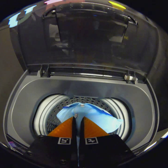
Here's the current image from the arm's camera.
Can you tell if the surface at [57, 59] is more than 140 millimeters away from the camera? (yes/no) Yes
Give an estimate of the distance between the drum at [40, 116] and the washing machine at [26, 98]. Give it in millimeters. About 83 millimeters
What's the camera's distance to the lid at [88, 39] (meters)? About 0.137 meters
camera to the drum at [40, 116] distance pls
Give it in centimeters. About 18.9 centimeters
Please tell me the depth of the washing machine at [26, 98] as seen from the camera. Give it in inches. About 6.3 inches
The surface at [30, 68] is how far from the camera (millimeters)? About 188 millimeters
